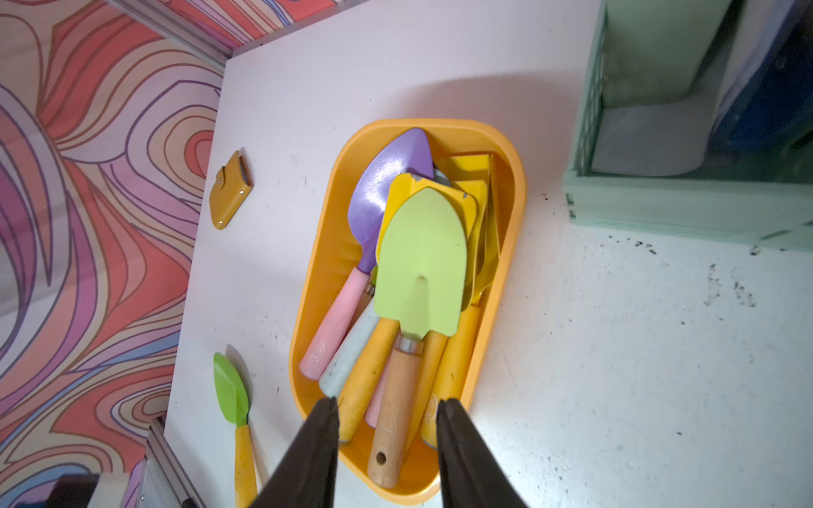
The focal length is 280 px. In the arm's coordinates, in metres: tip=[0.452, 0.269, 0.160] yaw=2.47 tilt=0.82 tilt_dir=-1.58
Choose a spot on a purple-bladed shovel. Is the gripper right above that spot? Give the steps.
Purple-bladed shovel: pixel (391, 176)
Where the gripper would land: (486, 361)
Gap right in the picture ≈ -0.066 m
Gap up in the picture ≈ 0.128 m
Picture right, in the arm's axes = (cos(yaw), sin(yaw)) = (cos(2.47), sin(2.47)) = (-0.783, 0.622)
Picture up, in the arm's axes = (-sin(yaw), cos(yaw)) = (-0.622, -0.783)
Move = gap right · picture right + gap up · picture up = -0.066 · (-0.783, 0.622) + 0.128 · (-0.622, -0.783) = (-0.028, -0.141) m
Target = tip + move = (0.452, 0.269) + (-0.028, -0.141) = (0.424, 0.128) m
Distance to move = √((-0.028)² + (-0.141)²) = 0.144 m
Lined up (within 0.02 m)? 0.144 ≥ 0.02, so no
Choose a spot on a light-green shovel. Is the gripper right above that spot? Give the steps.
Light-green shovel: pixel (421, 263)
Where the gripper would land: (486, 361)
Gap right in the picture ≈ -0.042 m
Gap up in the picture ≈ 0.061 m
Picture right, in the arm's axes = (cos(yaw), sin(yaw)) = (cos(2.47), sin(2.47)) = (-0.783, 0.622)
Picture up, in the arm's axes = (-sin(yaw), cos(yaw)) = (-0.622, -0.783)
Move = gap right · picture right + gap up · picture up = -0.042 · (-0.783, 0.622) + 0.061 · (-0.622, -0.783) = (-0.005, -0.074) m
Target = tip + move = (0.452, 0.269) + (-0.005, -0.074) = (0.447, 0.195) m
Distance to move = √((-0.005)² + (-0.074)²) = 0.074 m
Lined up (within 0.02 m)? 0.074 ≥ 0.02, so no
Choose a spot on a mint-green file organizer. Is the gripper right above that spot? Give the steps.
Mint-green file organizer: pixel (638, 206)
Where the gripper would land: (486, 361)
Gap right in the picture ≈ 0.081 m
Gap up in the picture ≈ 0.078 m
Picture right, in the arm's axes = (cos(yaw), sin(yaw)) = (cos(2.47), sin(2.47)) = (-0.783, 0.622)
Picture up, in the arm's axes = (-sin(yaw), cos(yaw)) = (-0.622, -0.783)
Move = gap right · picture right + gap up · picture up = 0.081 · (-0.783, 0.622) + 0.078 · (-0.622, -0.783) = (-0.112, -0.011) m
Target = tip + move = (0.452, 0.269) + (-0.112, -0.011) = (0.340, 0.258) m
Distance to move = √((-0.112)² + (-0.011)²) = 0.113 m
Lined up (within 0.02 m)? 0.113 ≥ 0.02, so no
